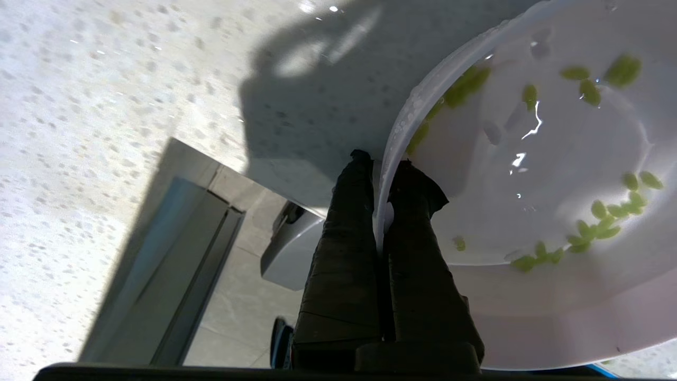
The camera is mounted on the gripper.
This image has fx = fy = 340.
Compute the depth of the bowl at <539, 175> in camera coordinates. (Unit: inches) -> 5.5 in
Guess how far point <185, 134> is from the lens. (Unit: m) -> 0.131 m
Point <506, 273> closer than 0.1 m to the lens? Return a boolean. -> false
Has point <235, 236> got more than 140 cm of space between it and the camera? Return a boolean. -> false
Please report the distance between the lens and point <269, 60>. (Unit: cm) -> 11.4 cm
